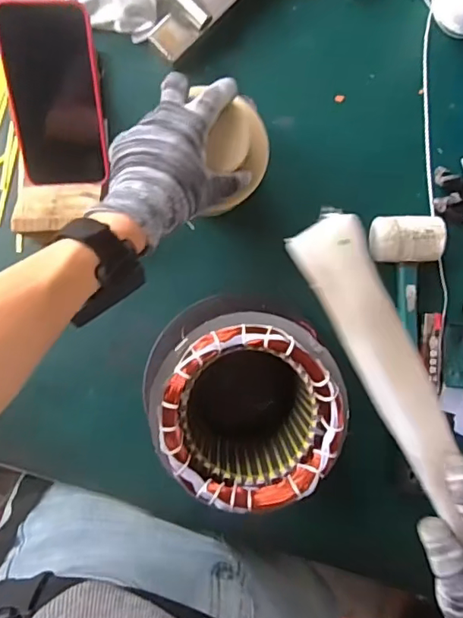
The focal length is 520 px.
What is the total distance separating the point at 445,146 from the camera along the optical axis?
56.6 centimetres

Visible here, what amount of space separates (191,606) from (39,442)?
22.0cm

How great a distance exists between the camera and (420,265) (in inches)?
21.50

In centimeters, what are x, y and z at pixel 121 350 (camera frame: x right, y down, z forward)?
(-11.7, 4.3, 56.1)

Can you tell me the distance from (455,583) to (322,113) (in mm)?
456

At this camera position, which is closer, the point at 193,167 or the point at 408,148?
the point at 193,167

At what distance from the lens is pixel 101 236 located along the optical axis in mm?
352

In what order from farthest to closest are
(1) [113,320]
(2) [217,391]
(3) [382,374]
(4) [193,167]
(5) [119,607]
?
(1) [113,320], (2) [217,391], (4) [193,167], (5) [119,607], (3) [382,374]

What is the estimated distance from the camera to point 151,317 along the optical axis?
0.570 meters

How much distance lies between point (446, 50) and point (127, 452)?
567mm

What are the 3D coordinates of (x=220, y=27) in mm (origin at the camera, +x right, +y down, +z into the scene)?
(-12, -308, 557)

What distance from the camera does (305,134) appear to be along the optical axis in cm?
56.6

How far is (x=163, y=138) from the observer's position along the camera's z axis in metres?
0.400

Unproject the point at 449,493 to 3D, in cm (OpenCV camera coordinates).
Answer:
(12.1, 10.2, 29.2)

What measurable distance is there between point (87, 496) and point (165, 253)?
0.264 metres

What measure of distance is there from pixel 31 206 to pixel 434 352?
439mm

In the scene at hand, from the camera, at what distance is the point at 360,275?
0.887 feet

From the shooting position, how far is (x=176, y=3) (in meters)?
0.516

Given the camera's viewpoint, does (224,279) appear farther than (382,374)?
Yes

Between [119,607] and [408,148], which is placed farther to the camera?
[408,148]

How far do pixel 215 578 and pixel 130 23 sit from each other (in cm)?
54.0

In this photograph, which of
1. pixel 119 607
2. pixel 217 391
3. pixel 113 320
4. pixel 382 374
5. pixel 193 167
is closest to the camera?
pixel 382 374

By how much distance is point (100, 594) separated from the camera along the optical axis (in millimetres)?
357
